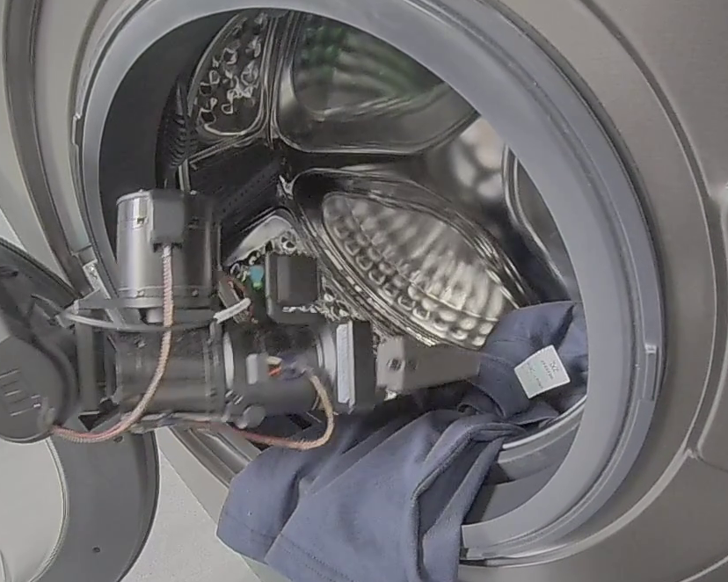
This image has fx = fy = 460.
which one closer to camera, point (692, 277) or point (474, 211)? Point (692, 277).
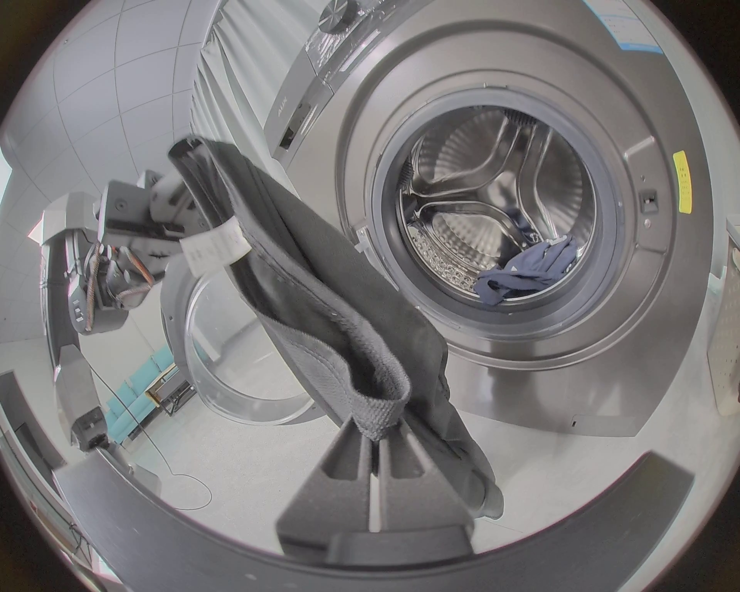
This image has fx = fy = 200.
which one closer to camera, point (475, 195) or point (509, 410)? Point (509, 410).
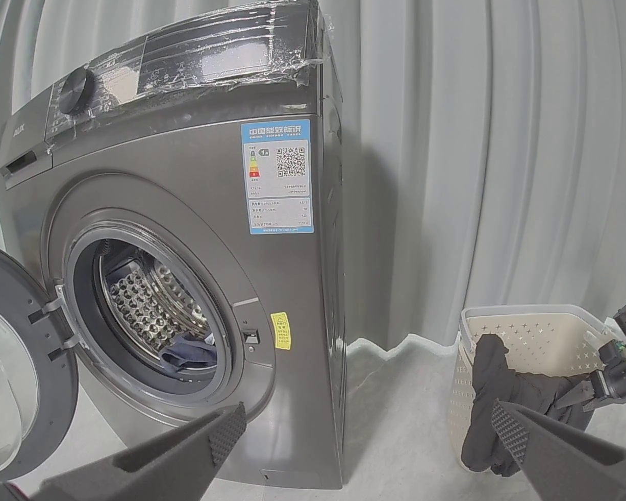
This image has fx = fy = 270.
which one closer to camera, point (575, 122) or point (227, 499)? Point (227, 499).
